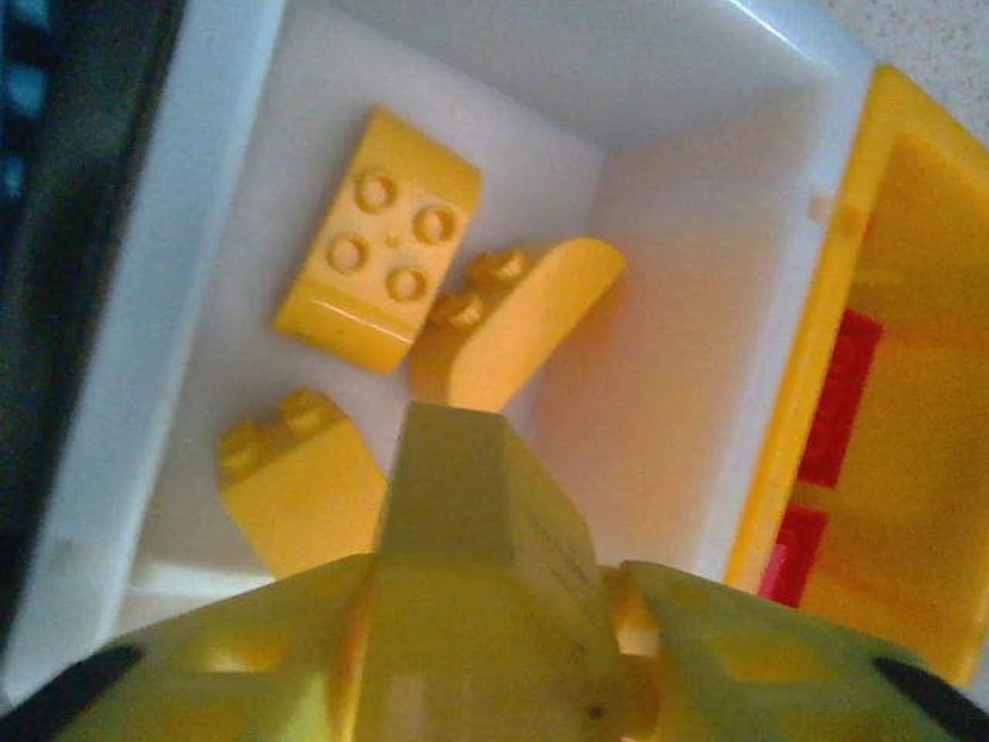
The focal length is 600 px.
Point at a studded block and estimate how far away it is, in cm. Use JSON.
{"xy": [379, 240], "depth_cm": 14.2}
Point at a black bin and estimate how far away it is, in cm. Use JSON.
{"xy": [70, 232], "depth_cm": 7.2}
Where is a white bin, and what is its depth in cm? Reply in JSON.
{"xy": [680, 201], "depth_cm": 14.9}
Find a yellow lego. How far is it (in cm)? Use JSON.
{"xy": [472, 510], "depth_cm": 8.4}
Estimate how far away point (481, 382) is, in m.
0.145
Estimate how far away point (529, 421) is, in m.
0.188
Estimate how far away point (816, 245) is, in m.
0.124
